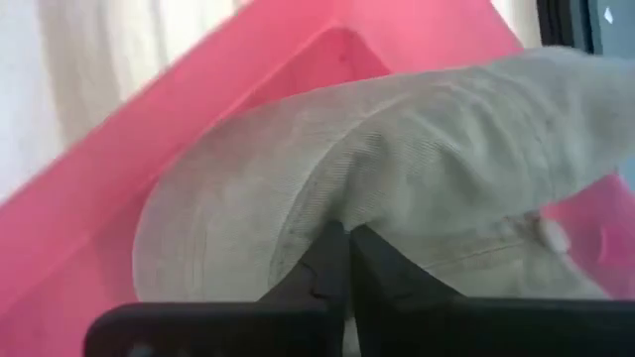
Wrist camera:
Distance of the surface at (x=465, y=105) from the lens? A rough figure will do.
4 inches
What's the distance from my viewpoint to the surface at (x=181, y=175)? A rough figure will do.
5 inches
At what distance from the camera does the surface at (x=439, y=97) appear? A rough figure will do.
4 inches
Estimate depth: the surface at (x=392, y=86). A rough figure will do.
5 inches
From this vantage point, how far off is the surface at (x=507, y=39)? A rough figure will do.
8 inches
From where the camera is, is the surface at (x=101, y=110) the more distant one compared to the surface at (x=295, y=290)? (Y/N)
Y
